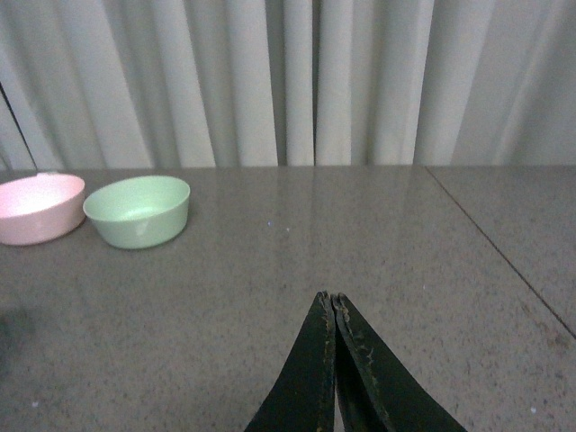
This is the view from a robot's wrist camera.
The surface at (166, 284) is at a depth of 347 mm.
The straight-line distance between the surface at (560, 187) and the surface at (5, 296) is 720 mm.
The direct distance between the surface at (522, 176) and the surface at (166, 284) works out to 561 mm.
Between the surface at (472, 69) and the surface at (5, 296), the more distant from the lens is the surface at (472, 69).
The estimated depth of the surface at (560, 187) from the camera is 539 mm.
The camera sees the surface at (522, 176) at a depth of 574 mm.
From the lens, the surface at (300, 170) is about 601 mm away.
